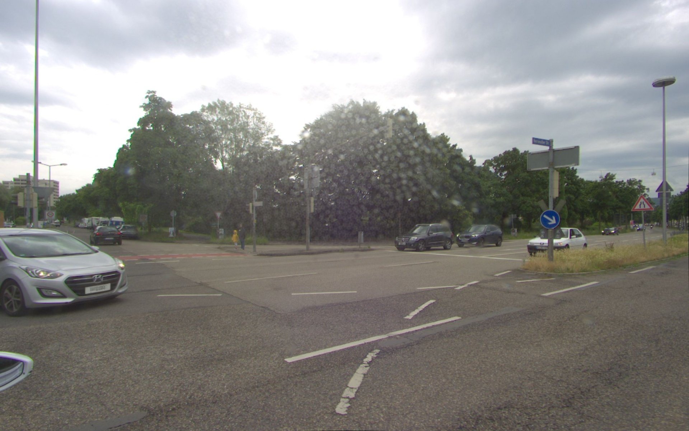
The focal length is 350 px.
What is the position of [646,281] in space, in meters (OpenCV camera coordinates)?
(8.17, 1.56, 9.55)

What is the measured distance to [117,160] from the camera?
124 feet

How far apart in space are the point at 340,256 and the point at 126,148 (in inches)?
1193

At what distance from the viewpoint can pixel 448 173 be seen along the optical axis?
131ft

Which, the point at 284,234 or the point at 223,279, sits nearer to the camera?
the point at 223,279

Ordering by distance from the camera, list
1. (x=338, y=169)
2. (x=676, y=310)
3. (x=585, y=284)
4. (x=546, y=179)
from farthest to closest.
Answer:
(x=546, y=179)
(x=338, y=169)
(x=585, y=284)
(x=676, y=310)

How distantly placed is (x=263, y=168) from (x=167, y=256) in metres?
20.1

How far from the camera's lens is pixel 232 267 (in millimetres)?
12787

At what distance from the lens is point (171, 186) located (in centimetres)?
3429

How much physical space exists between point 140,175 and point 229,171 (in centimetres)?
952

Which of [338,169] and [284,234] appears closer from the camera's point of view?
[338,169]

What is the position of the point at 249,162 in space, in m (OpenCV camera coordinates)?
(-9.83, -5.97, 36.48)

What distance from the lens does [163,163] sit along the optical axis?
34034 millimetres

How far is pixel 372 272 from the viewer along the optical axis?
37.3 ft

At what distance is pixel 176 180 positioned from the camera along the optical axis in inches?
1342

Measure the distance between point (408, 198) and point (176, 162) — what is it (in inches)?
905

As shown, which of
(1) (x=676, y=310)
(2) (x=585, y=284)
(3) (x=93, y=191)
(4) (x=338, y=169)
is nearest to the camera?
(1) (x=676, y=310)

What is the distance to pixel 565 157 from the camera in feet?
37.2

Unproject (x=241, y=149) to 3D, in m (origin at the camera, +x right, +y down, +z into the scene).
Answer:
(-11.47, -7.65, 38.96)

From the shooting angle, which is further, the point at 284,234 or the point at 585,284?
the point at 284,234

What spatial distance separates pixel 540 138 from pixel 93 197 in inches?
2810

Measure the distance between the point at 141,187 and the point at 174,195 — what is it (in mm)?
4170

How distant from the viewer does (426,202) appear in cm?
3699
